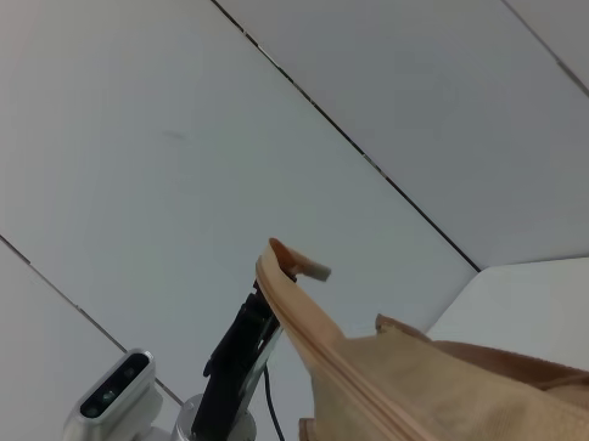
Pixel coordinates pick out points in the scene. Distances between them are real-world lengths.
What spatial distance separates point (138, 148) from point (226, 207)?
0.133 m

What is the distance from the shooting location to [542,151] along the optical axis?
73.9 centimetres

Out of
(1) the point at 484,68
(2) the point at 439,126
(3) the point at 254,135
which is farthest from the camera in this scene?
(3) the point at 254,135

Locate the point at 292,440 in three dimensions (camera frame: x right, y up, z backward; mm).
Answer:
(-2, -282, -942)

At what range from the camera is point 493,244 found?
3.101ft

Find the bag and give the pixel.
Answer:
(472,419)

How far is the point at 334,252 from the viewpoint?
0.980 meters

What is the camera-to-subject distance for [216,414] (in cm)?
45.4

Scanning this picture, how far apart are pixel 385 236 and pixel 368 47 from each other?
281mm

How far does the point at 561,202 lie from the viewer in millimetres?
778

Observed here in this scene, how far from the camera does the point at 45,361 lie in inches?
34.31

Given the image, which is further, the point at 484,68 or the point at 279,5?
the point at 279,5

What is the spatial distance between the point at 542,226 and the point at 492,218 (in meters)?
0.074

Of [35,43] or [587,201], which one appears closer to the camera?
[587,201]

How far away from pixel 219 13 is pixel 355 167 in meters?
0.270

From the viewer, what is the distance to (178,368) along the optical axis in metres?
0.912

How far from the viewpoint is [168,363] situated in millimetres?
909

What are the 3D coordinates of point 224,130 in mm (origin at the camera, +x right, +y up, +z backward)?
(-91, 117, -956)
